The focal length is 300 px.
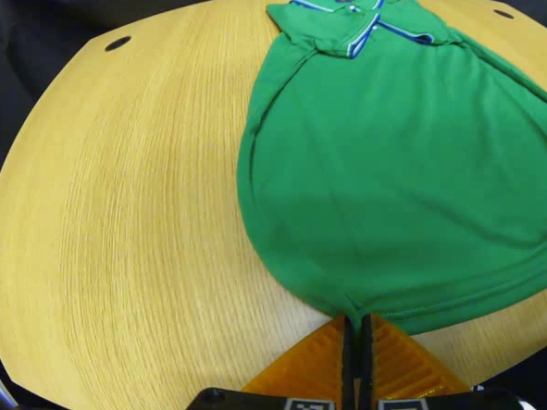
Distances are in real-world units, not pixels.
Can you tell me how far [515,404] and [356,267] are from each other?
0.123 meters

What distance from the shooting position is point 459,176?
17.8 cm

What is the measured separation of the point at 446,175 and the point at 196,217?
17.8 centimetres

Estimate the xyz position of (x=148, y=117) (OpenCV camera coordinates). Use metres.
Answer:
(-0.132, -0.096, 0.269)

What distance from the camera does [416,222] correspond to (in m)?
0.168

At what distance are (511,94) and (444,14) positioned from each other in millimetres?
297

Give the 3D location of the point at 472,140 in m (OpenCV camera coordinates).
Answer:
(0.154, -0.061, 0.191)

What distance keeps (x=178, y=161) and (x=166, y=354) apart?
159 mm

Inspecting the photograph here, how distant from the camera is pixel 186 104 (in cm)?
26.9

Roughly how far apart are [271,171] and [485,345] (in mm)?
191

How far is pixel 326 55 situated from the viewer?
0.275 metres

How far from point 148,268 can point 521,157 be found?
30.0 centimetres

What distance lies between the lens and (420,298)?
0.476 feet

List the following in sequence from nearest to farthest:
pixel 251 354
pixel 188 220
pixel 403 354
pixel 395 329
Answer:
pixel 403 354 → pixel 395 329 → pixel 251 354 → pixel 188 220

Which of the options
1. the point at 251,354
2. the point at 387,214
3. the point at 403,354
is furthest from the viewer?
the point at 387,214

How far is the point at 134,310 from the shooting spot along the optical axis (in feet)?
0.567

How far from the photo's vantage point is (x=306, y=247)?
0.574ft

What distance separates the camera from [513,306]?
0.130 metres

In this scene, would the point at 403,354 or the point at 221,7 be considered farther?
the point at 221,7

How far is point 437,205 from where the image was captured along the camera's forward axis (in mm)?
170

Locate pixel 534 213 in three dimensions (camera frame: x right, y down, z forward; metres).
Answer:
(0.184, 0.007, 0.151)

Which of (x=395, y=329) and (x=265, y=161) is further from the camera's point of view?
(x=265, y=161)
